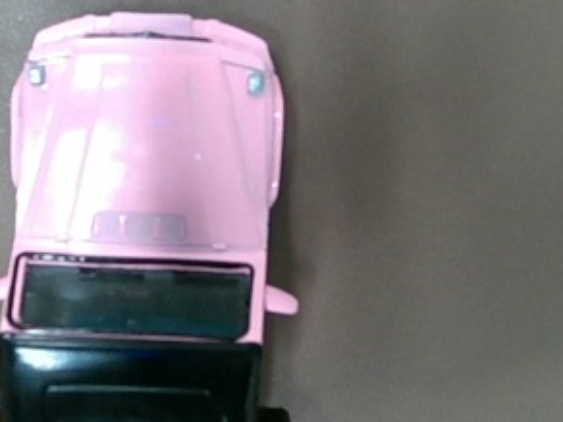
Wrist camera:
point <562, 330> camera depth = 17.7cm.
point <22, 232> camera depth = 12.9cm.
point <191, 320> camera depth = 12.6cm.
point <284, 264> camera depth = 16.7cm.
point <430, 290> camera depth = 17.2cm.
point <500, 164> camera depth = 16.6cm.
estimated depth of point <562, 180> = 16.8cm.
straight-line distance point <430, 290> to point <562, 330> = 3.1cm.
